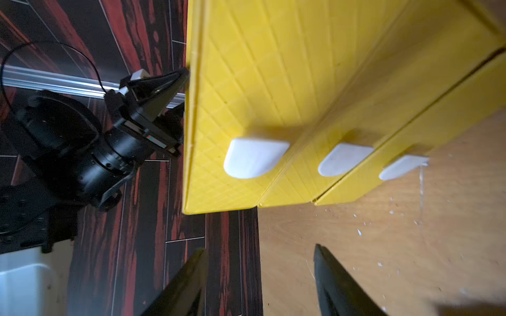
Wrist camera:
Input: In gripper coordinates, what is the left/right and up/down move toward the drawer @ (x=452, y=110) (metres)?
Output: Right by 0.14m; up by 0.06m
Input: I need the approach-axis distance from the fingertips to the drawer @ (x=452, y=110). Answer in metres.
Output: 0.06m
